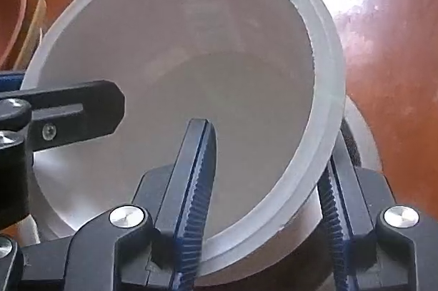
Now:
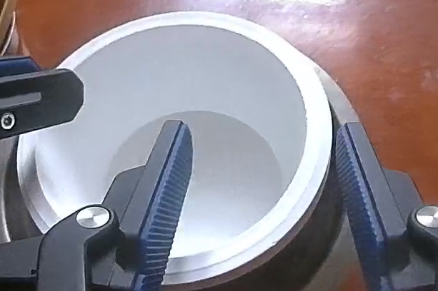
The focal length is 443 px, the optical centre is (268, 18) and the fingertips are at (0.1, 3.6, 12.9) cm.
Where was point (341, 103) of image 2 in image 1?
[355, 118]
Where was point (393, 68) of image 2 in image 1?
[404, 85]
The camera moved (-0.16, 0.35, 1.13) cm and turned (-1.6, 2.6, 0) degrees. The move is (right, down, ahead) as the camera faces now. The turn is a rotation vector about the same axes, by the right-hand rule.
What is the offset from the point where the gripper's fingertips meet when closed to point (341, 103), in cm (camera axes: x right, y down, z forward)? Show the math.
In image 1: (355, 118)
Lens distortion: small
Without the rotation = (355, 118) rotated by (1.6, -2.6, 0) degrees = (334, 104)
Parallax in x = 334 - 341 = -7 px, too small to triangulate
Estimated depth ≈ 16.2 cm
Right of the camera = (x - centre x) × depth / focal length = (341 - 268) × 16.2 / 443 = 2.7 cm
Down from the camera = (y - centre y) × depth / focal length = (103 - 18) × 16.2 / 443 = 3.1 cm
From the fingertips = (right, down, depth) - fingertips = (2.7, 3.1, 16.2) - (0.1, 3.6, 12.9) = (2.6, -0.5, 3.3) cm
If I closed now, would that point be between the fingertips? no
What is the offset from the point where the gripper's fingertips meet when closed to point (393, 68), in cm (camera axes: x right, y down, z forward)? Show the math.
In image 1: (404, 85)
Lens distortion: too large to triangulate
Estimated depth ≈ 23.5 cm
Right of the camera ≈ 6.8 cm
Down from the camera ≈ 2.7 cm
From the fingertips = (right, down, depth) - fingertips = (6.8, 2.7, 23.5) - (0.1, 3.6, 12.9) = (6.7, -0.9, 10.6) cm
If I closed now, would that point be between the fingertips? no
